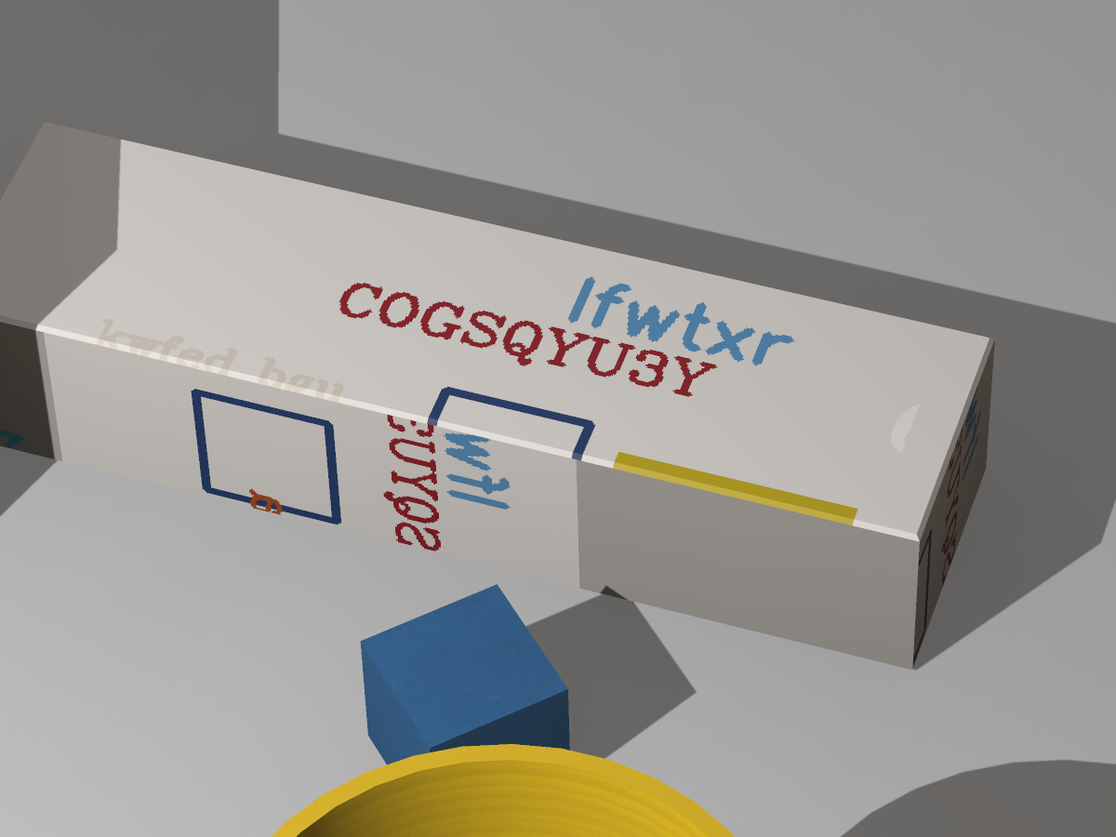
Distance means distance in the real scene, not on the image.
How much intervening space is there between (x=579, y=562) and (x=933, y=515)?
6.7cm

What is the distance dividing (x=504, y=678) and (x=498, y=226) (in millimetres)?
97

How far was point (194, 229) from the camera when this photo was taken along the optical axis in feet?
2.882

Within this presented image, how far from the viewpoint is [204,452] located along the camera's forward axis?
2.867 ft

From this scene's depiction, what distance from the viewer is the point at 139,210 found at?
0.882 m

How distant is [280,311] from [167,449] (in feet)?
0.115

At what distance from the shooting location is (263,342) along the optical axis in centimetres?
86.0

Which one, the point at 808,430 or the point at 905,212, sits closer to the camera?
the point at 808,430

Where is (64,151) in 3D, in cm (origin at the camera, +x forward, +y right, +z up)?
(89.2, -9.1, 4.9)

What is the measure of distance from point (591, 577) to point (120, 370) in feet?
0.302

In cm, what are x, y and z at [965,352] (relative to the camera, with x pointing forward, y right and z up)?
(85.5, 7.2, 1.2)

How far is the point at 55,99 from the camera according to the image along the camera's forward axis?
3.130 feet

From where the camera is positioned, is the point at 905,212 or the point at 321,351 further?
the point at 905,212

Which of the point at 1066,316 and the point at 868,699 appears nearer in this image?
the point at 868,699

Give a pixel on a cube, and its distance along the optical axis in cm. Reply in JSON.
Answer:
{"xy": [461, 682], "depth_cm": 82.1}

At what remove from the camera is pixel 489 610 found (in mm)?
831

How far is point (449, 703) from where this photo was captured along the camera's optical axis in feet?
2.683

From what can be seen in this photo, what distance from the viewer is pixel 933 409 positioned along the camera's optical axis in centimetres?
84.6
